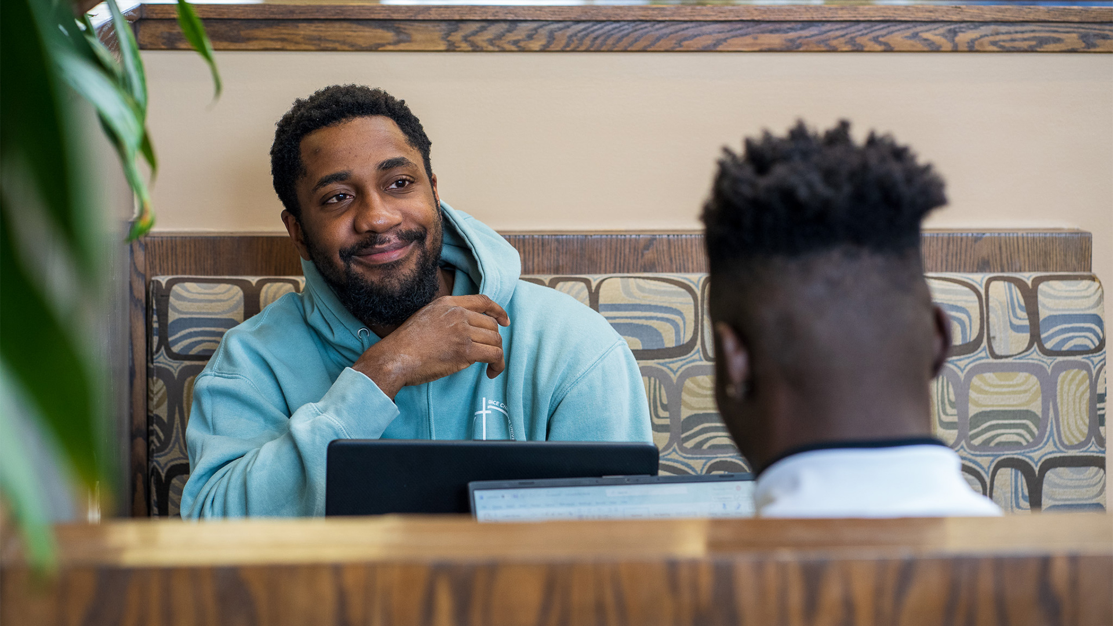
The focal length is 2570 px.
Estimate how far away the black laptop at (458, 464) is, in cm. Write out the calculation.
Endpoints: (326, 474), (657, 474)
Physical size ~ 27.3 cm
Size in the image = 657 - 326 = 331 px
Distance = focal length * physical size / size in the image = 2570 * 27.3 / 331 = 212.0 cm
